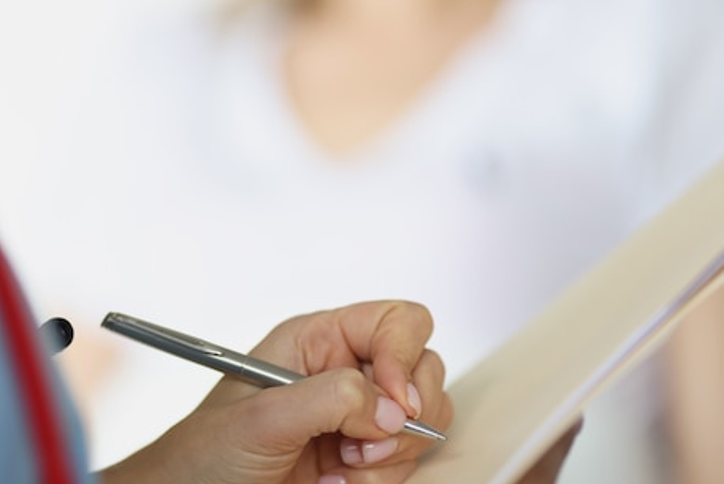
Please report the distance between the lens and the point at (x=0, y=307).
A: 46.0 cm
B: 81.2 cm
C: 143.3 cm
Answer: A
Of the point at (x=723, y=476) and the silver pen @ (x=222, y=357), is the latter farther from the camera?
A: No
B: Yes
Answer: B
Find the real distance, not the image one, between the silver pen @ (x=222, y=357) and the point at (x=560, y=422).
A: 7.3 cm
B: 3.5 cm
C: 15.4 cm
Answer: C
Quick one: depth of the point at (x=555, y=472)?
A: 27.5 cm
B: 77.4 cm
C: 38.8 cm
D: 54.8 cm
Answer: D
Judging from the image, how far is the point at (x=555, y=472) from the point at (x=0, y=307)?
A: 27.8 cm
B: 41.8 cm
C: 18.5 cm
D: 12.3 cm
Answer: C
Checking: how far is the point at (x=560, y=422) from my camera right now?
A: 54.3 cm
B: 6.3 cm
C: 26.5 cm
D: 12.9 cm
Answer: A
